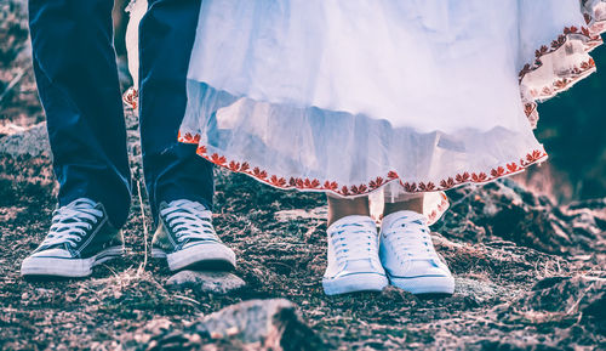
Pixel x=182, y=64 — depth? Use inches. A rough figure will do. About 54 in
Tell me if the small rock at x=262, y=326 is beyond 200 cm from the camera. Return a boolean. False
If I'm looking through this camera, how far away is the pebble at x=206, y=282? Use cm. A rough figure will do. About 131 cm
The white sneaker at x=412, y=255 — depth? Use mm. About 1337 mm
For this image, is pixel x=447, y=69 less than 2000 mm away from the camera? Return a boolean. True
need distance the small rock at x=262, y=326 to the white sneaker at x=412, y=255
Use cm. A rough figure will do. About 36 cm
